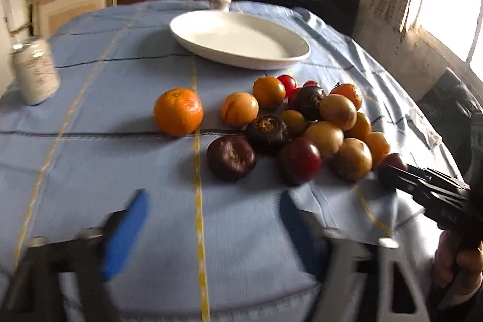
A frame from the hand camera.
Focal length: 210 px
From this photo, how wide is the lone orange near [179, 111]?
A) 0.026 m
B) 0.047 m
=> B)
Based on this photo, what's the distance between the white oval plate near [239, 39] and the lone orange near [179, 111]?
A) 0.184 m
B) 0.268 m
=> B)
Work out how far the lone orange near [179, 111] is from the camera's viewpoint.
A) 0.448 m
B) 0.285 m
C) 0.181 m
=> C)
